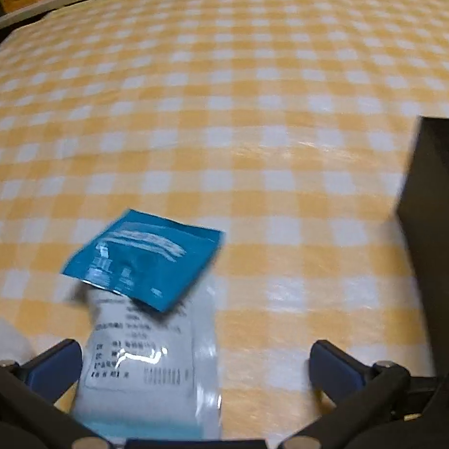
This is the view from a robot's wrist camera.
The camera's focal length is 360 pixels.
**What's the actual width across the blue sachet?**
5.9 cm

**Which is the far one, the blue sachet or the black box?**
The blue sachet

